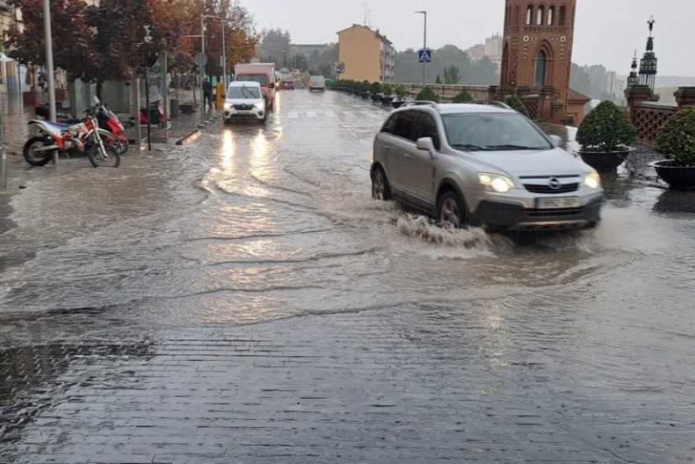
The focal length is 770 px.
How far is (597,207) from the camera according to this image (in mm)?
8953

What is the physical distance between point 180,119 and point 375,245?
25266 mm

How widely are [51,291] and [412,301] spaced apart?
132 inches

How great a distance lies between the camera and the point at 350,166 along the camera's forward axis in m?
17.0

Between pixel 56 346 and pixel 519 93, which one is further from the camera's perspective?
pixel 519 93

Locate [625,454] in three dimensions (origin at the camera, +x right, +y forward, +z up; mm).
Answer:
(1462, 4027, -1174)

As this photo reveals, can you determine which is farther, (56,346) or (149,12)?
(149,12)

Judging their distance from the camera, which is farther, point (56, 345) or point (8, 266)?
point (8, 266)

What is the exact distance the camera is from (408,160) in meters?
10.6

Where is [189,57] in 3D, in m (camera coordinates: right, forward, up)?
(-4.88, 23.59, 5.37)

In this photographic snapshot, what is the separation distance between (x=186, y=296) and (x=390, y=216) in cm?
432

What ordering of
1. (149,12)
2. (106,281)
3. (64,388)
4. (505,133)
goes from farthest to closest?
(149,12)
(505,133)
(106,281)
(64,388)

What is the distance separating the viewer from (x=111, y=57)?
19359 millimetres

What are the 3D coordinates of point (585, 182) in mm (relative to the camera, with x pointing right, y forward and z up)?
(2782, 8930, 574)

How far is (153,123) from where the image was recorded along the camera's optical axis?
27.5 m

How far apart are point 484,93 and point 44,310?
3706cm

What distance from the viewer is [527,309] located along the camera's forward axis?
668 cm

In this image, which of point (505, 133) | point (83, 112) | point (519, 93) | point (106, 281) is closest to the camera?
point (106, 281)

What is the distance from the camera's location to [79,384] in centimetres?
495

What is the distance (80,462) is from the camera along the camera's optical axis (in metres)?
3.91

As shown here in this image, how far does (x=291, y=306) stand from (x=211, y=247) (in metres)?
2.59

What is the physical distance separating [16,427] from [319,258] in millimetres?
4543

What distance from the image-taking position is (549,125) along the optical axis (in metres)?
29.9
